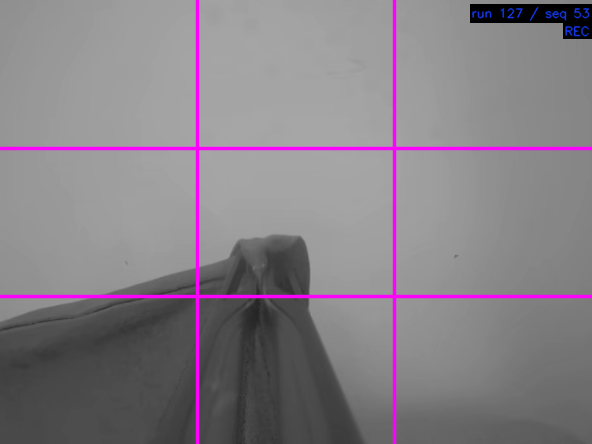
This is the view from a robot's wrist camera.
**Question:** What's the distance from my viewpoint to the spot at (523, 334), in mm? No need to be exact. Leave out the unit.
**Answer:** 491

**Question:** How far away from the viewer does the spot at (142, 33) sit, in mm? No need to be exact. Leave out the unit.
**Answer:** 431

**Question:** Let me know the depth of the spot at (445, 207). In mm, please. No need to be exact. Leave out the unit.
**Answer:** 475

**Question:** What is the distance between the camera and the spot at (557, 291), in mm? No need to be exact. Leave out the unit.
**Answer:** 476

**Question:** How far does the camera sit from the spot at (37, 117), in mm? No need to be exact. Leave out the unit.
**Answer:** 467

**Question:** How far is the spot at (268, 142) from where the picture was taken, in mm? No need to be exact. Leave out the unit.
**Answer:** 486

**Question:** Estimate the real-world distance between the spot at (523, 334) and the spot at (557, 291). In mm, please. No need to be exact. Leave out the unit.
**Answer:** 82

